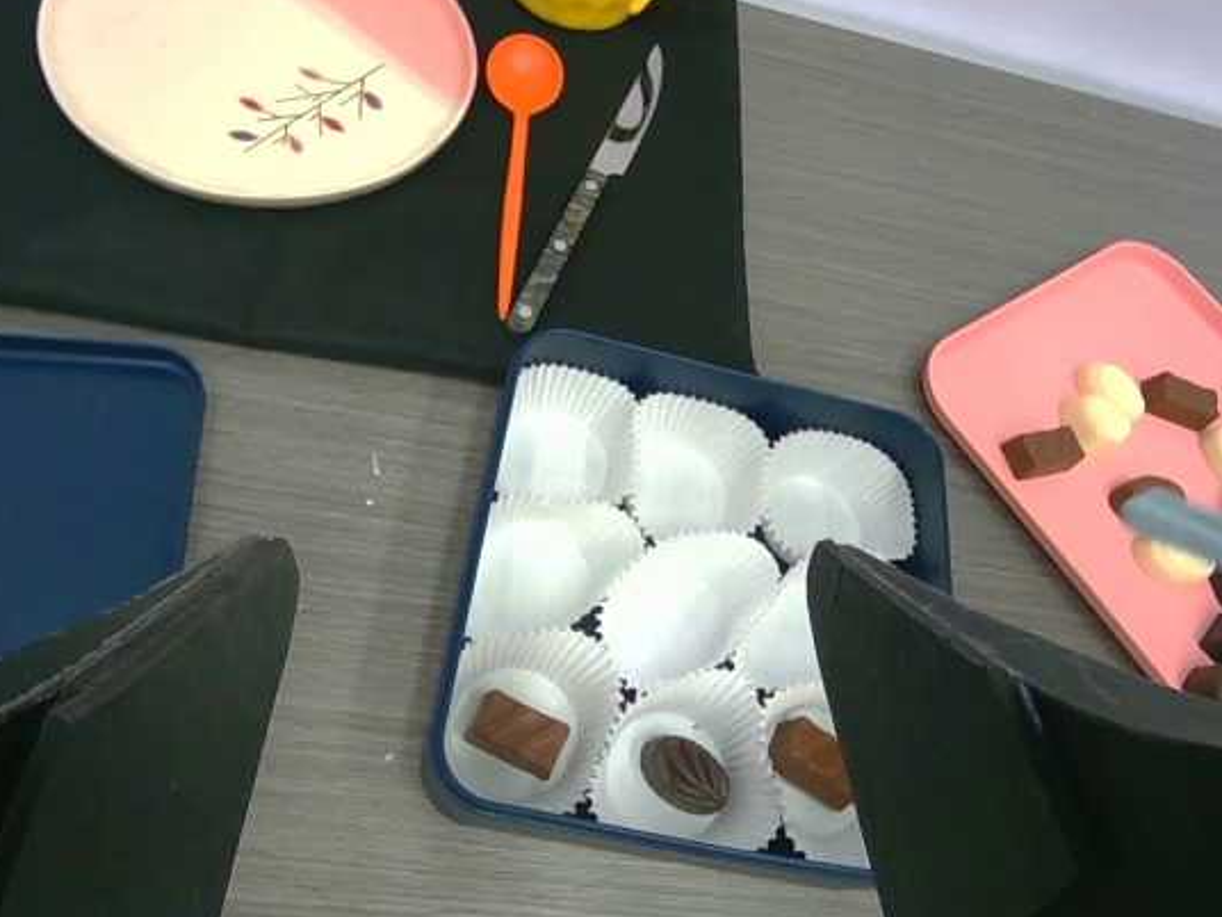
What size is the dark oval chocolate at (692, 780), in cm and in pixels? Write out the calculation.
True span ≈ 3.4 cm
Edge pixels: (644, 751), (726, 800)
Span in the image = √((726 − 644)² + (800 − 751)²) = 96 px
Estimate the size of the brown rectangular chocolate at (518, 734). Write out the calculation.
True span ≈ 3.3 cm
Edge pixels: (477, 713), (558, 754)
Span in the image = √((558 − 477)² + (754 − 713)²) = 91 px
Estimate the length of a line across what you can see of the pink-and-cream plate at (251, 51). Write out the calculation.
True span ≈ 20.7 cm
Edge pixels: (39, 54), (475, 54)
Span in the image = 475 − 39 = 436 px
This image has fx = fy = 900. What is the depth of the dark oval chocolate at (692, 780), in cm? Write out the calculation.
Distance from the camera = focal length × true span / span in the image = 900 × 3.4 / 96 = 31.9 cm
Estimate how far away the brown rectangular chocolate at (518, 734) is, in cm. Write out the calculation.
Distance from the camera = focal length × true span / span in the image = 900 × 3.3 / 91 = 32.6 cm
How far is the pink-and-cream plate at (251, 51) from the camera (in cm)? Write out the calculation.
Distance from the camera = focal length × true span / span in the image = 900 × 20.7 / 436 = 42.7 cm
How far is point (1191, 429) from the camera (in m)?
0.479
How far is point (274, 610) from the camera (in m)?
0.140
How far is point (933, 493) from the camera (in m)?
0.369
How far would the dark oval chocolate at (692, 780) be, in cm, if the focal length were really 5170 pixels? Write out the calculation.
Distance from the camera = focal length × true span / span in the image = 5170 × 3.4 / 96 = 183.1 cm
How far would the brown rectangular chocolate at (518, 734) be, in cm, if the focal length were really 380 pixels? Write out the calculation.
Distance from the camera = focal length × true span / span in the image = 380 × 3.3 / 91 = 13.8 cm
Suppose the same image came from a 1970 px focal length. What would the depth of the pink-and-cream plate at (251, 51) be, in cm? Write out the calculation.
Distance from the camera = focal length × true span / span in the image = 1970 × 20.7 / 436 = 93.5 cm
